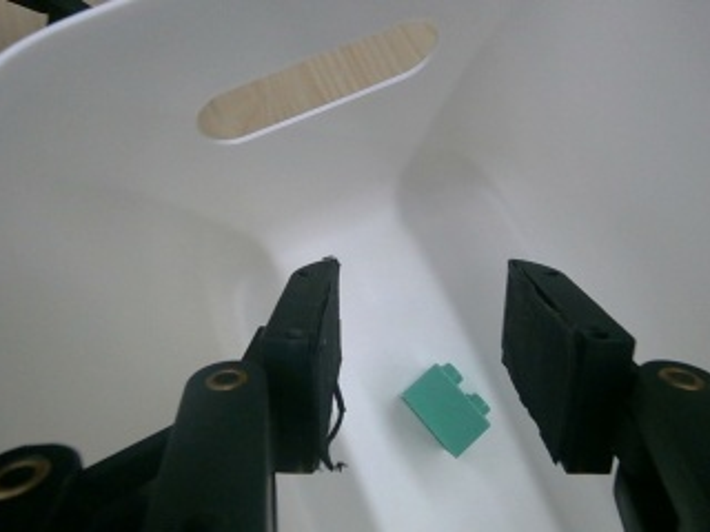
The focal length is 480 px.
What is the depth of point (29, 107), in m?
0.112
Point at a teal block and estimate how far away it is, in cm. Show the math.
Location: (451, 411)
Edge pixels: (421, 375), (475, 437)
Size in pixels = √((475 − 421)² + (437 − 375)²) = 82 px
Real size ≈ 3.0 cm
Distance = focal length × real size / size in pixels = 480 × 3.0 / 82 = 17.6 cm
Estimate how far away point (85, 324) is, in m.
0.126
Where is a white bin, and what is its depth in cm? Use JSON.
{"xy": [609, 140], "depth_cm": 16.5}
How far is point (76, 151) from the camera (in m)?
0.129
